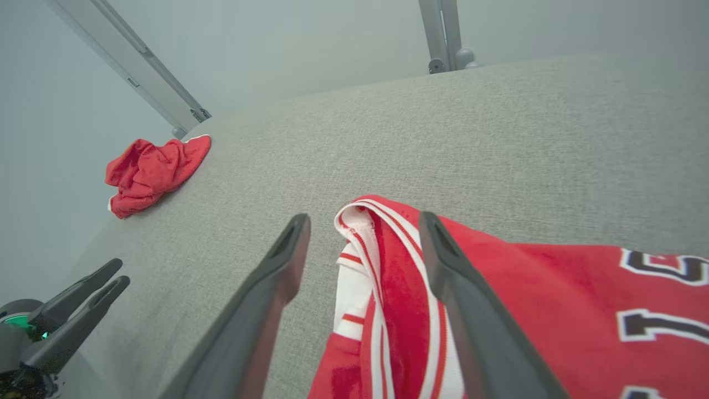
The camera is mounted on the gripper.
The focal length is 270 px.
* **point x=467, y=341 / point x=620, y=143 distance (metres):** 0.23
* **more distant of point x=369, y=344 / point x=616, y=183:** point x=616, y=183
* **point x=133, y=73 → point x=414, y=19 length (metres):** 0.98
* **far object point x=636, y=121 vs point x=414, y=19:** point x=414, y=19
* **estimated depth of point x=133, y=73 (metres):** 0.94
